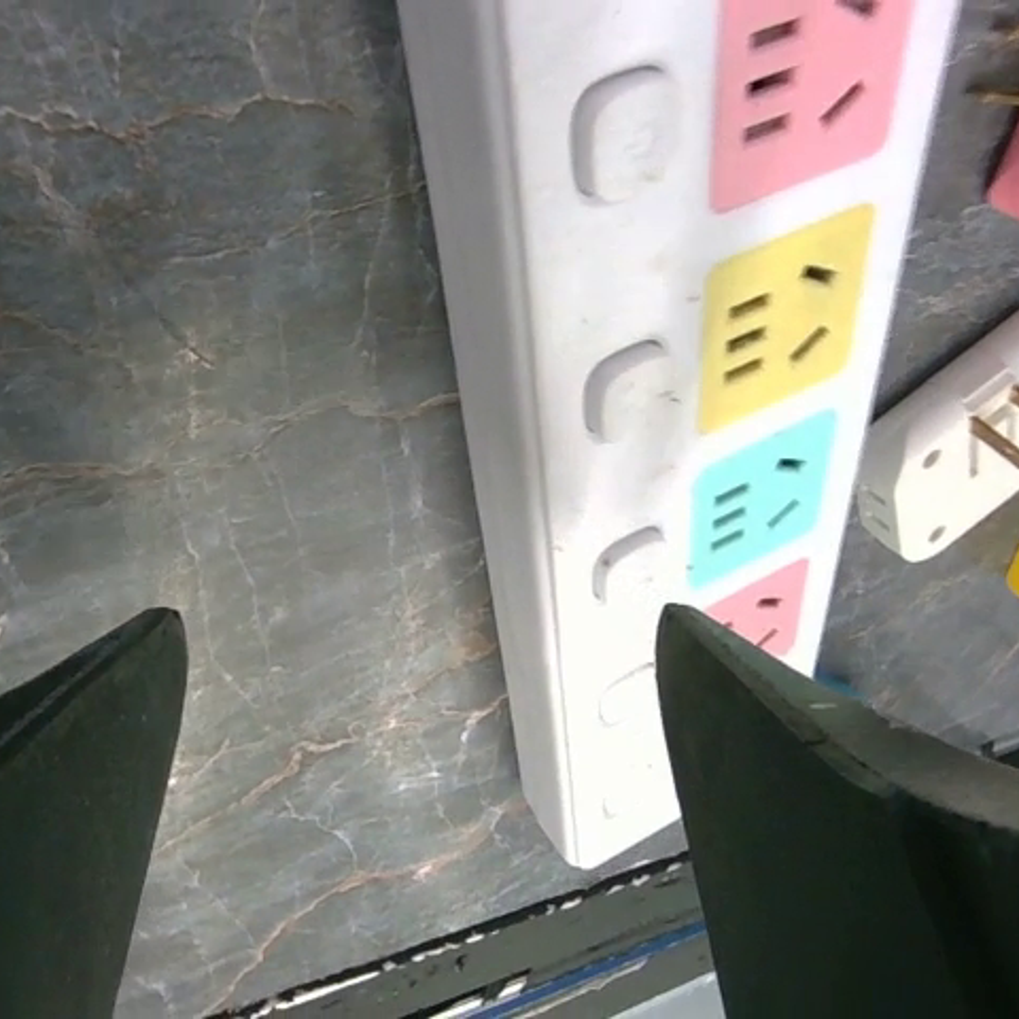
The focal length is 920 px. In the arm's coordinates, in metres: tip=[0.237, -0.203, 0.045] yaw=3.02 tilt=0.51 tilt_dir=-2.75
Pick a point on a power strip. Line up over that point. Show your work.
Power strip: at (674, 143)
Spot straight below the gripper: (334, 508)
Offset right in the image: about 0.041 m
Offset up in the image: about 0.070 m
Image right, in the arm's axes = (cos(yaw), sin(yaw)) = (cos(3.02), sin(3.02)) = (-0.993, 0.121)
Image up, in the arm's axes = (-sin(yaw), cos(yaw)) = (-0.121, -0.993)
Move = offset right * image right + offset up * image up = 0.041 * (-0.993, 0.121) + 0.070 * (-0.121, -0.993) = (-0.049, -0.065) m
New position = tip + move = (0.237, -0.203) + (-0.049, -0.065) = (0.188, -0.268) m
Length of the move = sqrt((-0.049)^2 + (-0.065)^2) = 0.081 m
Already lined up (within 0.02 m)? 0.081 >= 0.02, so no
